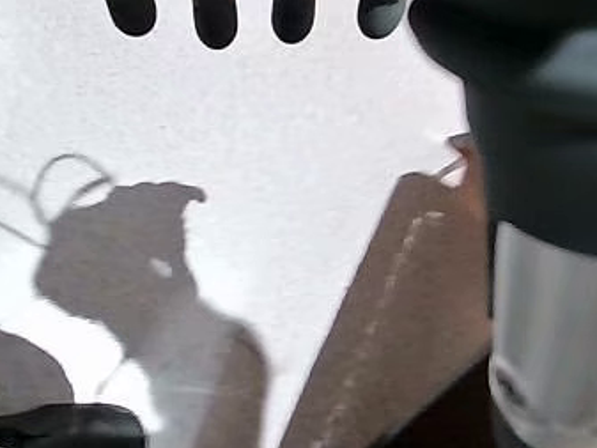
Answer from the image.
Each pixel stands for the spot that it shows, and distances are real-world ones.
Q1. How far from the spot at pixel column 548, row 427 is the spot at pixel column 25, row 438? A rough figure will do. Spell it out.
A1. Forty-six centimetres

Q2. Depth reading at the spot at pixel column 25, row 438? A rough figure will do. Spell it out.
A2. Forty-five centimetres

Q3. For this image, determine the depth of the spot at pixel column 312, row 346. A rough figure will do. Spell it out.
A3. Fifty-seven centimetres

